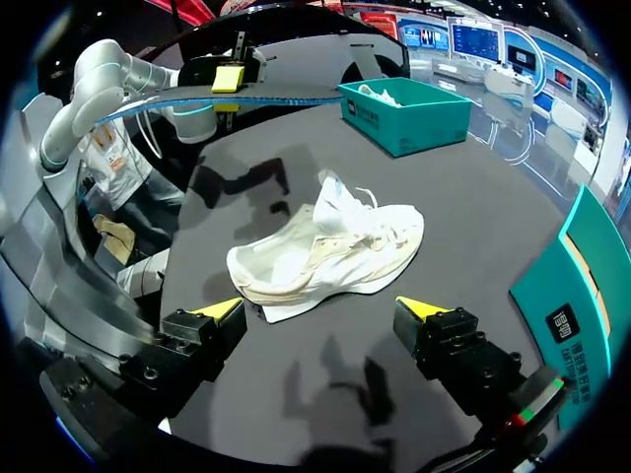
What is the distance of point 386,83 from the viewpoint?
64.1 centimetres

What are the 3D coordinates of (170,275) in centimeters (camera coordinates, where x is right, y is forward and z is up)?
(-33.7, 37.4, -10.9)

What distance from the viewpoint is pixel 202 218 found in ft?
1.58

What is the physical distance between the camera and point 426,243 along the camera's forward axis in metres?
0.32

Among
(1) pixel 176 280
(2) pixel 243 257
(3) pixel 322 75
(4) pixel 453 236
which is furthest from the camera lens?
(3) pixel 322 75

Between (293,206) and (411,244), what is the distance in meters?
0.26

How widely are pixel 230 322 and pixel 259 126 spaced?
3.149ft

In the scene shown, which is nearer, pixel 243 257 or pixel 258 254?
pixel 243 257

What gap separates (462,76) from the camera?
10.450ft

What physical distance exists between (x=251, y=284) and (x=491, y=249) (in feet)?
1.26

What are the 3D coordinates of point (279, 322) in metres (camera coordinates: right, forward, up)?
(-0.059, 0.280, -0.140)

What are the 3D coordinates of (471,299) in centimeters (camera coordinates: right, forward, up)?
(22.7, 23.8, -10.8)

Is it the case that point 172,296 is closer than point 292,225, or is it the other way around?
point 292,225

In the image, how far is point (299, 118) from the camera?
2.699ft

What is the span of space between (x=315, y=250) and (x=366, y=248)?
0.232 ft

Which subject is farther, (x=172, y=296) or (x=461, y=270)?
(x=172, y=296)

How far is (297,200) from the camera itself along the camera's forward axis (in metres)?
0.45

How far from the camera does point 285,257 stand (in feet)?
0.87

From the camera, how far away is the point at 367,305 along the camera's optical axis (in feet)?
0.90

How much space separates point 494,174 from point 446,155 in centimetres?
15.0

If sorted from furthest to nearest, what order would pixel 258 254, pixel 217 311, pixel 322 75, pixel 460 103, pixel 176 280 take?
1. pixel 322 75
2. pixel 460 103
3. pixel 176 280
4. pixel 258 254
5. pixel 217 311

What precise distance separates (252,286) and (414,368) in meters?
0.23

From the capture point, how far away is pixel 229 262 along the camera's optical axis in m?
0.22
